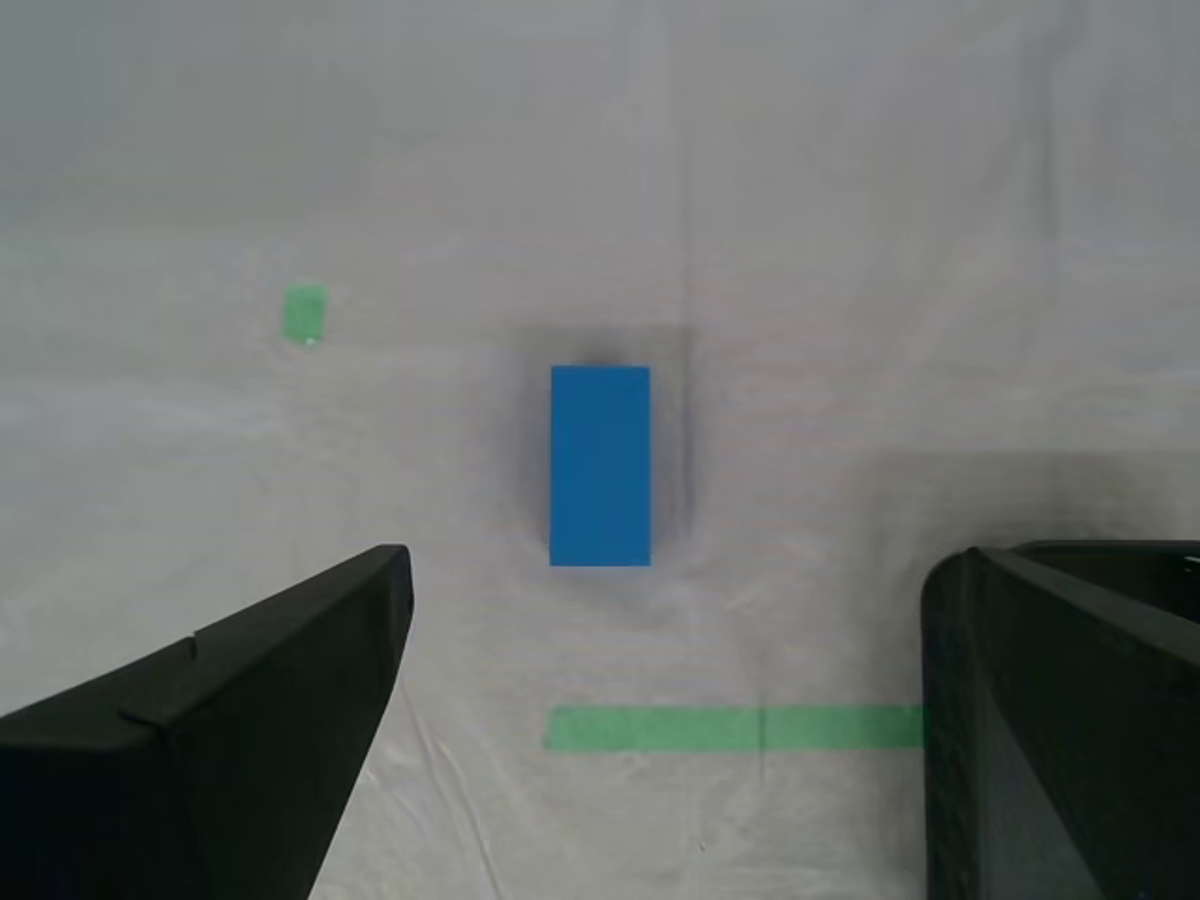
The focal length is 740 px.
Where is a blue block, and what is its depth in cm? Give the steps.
Location: (597, 402)
Edges: (600, 366), (600, 565)
Size in the image = 565 - 366 = 199 px
True size ≈ 7.8 cm
Depth = focal length * true size / size in the image = 740 * 7.8 / 199 = 29.0 cm
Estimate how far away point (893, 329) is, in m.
0.329
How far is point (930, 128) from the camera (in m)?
0.336
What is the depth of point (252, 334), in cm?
32.4
